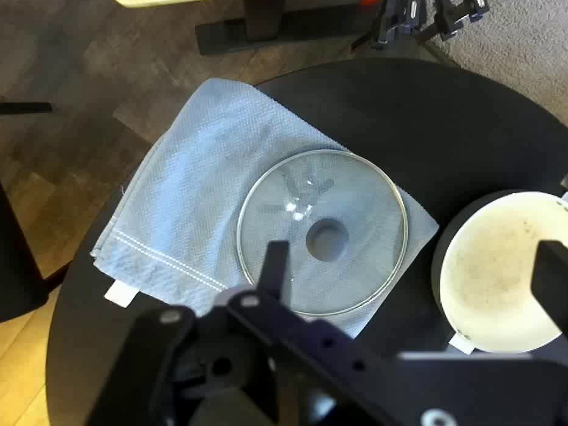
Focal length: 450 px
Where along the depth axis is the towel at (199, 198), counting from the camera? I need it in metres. Roughly 0.668 metres.
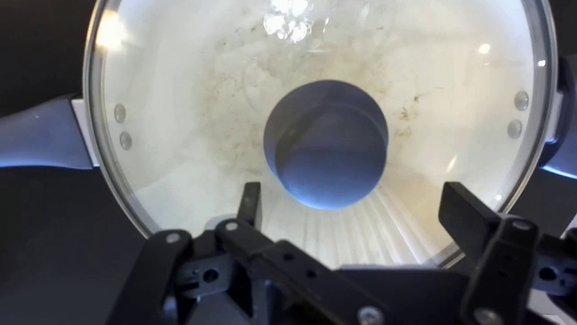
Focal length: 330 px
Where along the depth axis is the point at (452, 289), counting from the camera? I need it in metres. Roughly 0.090 metres.
